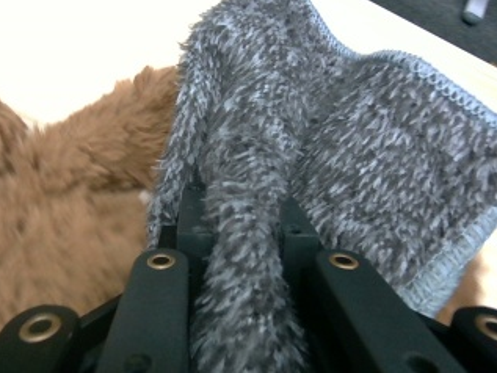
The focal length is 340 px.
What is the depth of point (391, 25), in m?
0.317
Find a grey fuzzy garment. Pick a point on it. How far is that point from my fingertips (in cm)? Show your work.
Where the fingertips would meet: pixel (228, 204), depth ≈ 11.2 cm
Grey fuzzy garment: pixel (344, 129), depth ≈ 12.9 cm
Forward = object depth − fingertip depth = 12.9 − 11.2 = 1.7 cm
Right of the fingertips ≈ 4.5 cm
Down from the fingertips ≈ -2.8 cm
Distance = √(forward² + right² + down²) = √(1.7² + 4.5² + (-2.8)²) = 5.6 cm
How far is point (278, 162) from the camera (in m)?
0.095
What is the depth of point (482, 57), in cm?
129.6
